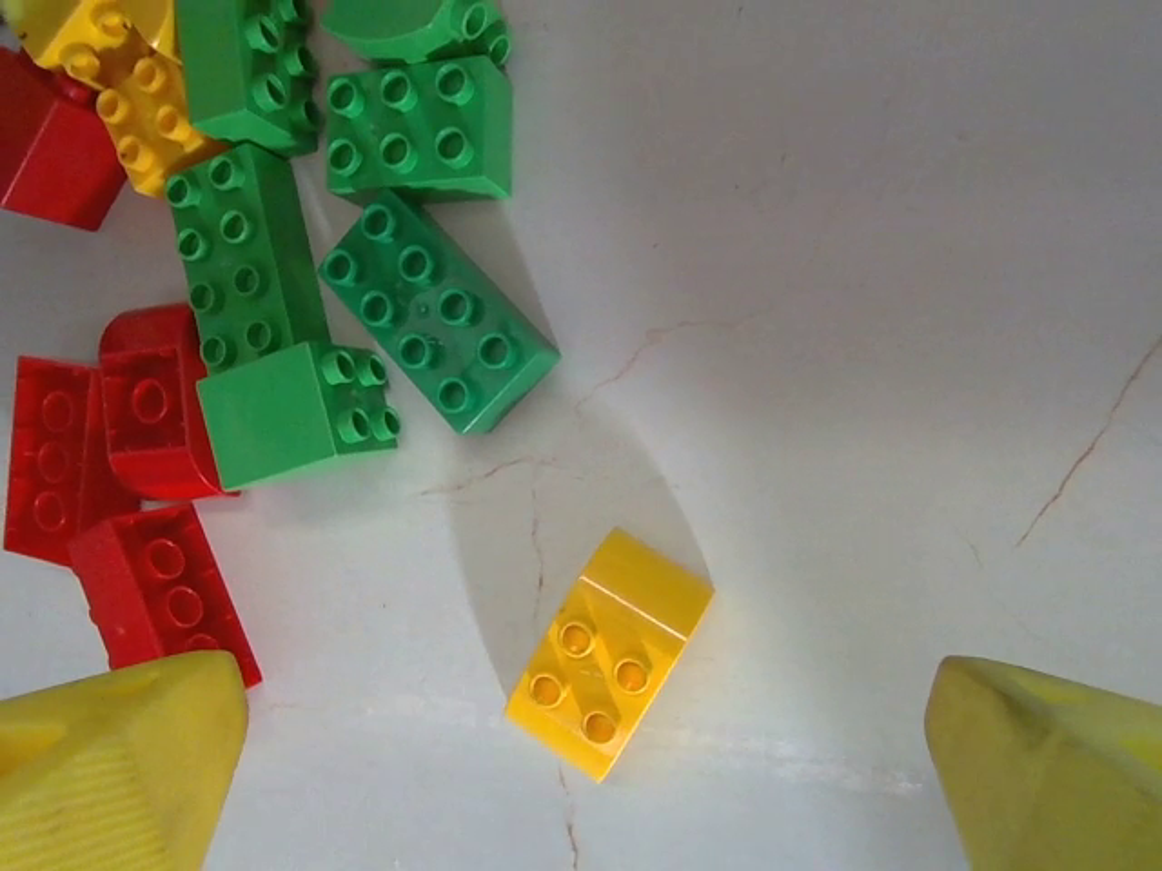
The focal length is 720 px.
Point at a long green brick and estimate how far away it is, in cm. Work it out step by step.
Position in the image: (244, 249)
Opposite edges: (223, 157), (268, 353)
Span in pixels = √((268 − 223)² + (353 − 157)²) = 201 px
True span ≈ 5.9 cm
Distance from the camera = focal length × true span / span in pixels = 720 × 5.9 / 201 = 21.1 cm
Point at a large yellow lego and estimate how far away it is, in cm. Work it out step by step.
Position in the image: (627, 617)
Opposite edges: (550, 747), (664, 557)
Span in pixels = √((664 − 550)² + (747 − 557)²) = 222 px
True span ≈ 5.8 cm
Distance from the camera = focal length × true span / span in pixels = 720 × 5.8 / 222 = 18.8 cm
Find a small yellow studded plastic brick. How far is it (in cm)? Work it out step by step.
Position in the image: (142, 109)
Opposite edges: (128, 77), (182, 170)
Span in pixels = √((182 − 128)² + (170 − 77)²) = 108 px
True span ≈ 3.1 cm
Distance from the camera = focal length × true span / span in pixels = 720 × 3.1 / 108 = 20.7 cm
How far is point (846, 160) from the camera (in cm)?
17.7
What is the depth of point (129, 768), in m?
0.072
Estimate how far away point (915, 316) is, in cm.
17.4
